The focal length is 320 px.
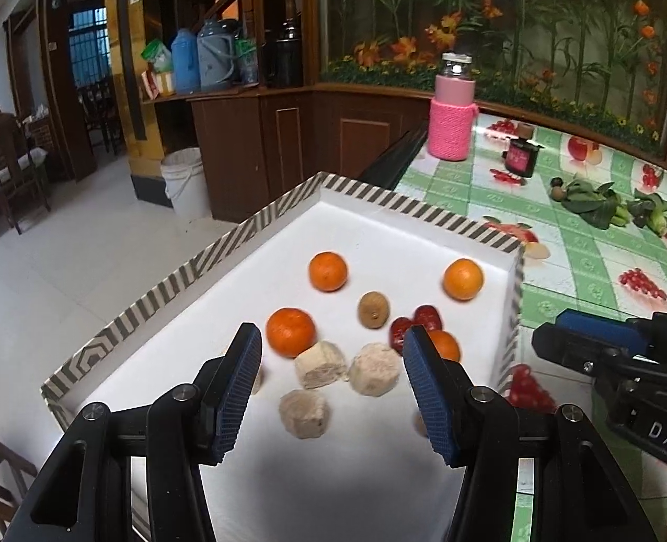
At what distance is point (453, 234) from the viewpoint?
296mm

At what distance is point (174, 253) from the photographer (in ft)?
5.078

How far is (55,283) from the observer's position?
134.2 cm

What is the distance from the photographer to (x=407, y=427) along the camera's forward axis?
171 mm

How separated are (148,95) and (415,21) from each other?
1488 mm

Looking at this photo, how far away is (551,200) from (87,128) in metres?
4.328

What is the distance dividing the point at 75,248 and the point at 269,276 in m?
2.108

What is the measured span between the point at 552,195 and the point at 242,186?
1455 mm

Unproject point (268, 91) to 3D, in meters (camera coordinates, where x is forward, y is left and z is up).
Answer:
(1.240, 0.284, 0.784)

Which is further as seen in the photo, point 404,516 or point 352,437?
point 352,437

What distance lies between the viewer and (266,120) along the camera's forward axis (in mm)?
1316

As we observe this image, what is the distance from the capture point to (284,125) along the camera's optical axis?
1366 mm

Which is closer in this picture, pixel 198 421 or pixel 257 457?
pixel 198 421

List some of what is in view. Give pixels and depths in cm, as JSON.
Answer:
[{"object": "white tray", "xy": [189, 275], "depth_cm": 22.0}, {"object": "brown round fruit", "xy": [373, 311], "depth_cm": 21.9}, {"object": "orange", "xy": [291, 332], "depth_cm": 19.3}, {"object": "green tablecloth", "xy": [597, 249], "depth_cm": 32.0}]

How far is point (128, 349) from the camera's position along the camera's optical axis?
185 mm

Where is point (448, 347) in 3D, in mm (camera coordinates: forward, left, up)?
(182, -69, -46)

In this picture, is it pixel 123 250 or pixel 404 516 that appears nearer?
pixel 404 516

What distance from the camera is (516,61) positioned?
988 mm
